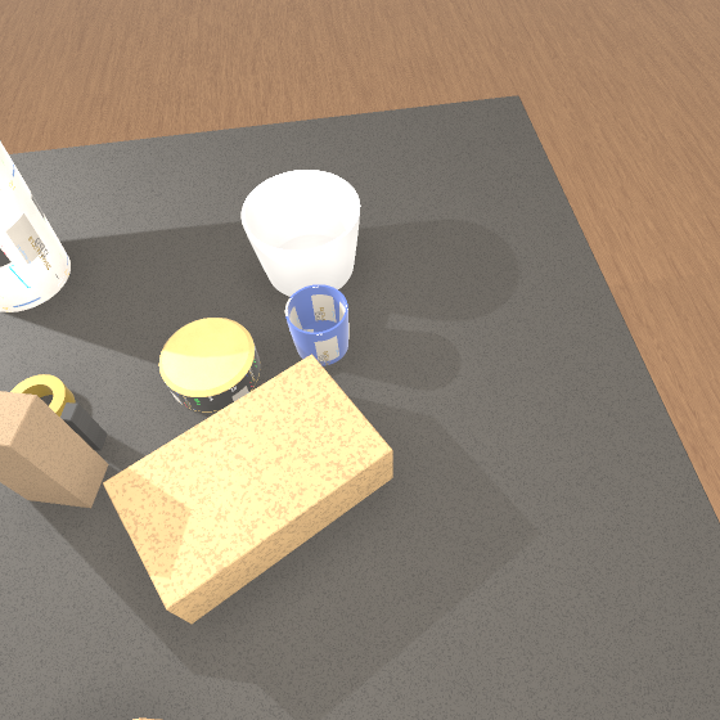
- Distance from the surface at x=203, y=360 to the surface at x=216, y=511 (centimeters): 14.9 cm
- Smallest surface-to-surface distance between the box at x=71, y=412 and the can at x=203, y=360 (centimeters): 6.4 cm
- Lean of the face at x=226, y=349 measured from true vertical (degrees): 90°
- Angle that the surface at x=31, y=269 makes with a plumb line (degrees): 3°
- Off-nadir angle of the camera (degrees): 33°
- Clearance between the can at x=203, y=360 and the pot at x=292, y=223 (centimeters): 6.2 cm
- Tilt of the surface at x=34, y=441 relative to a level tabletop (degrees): 90°
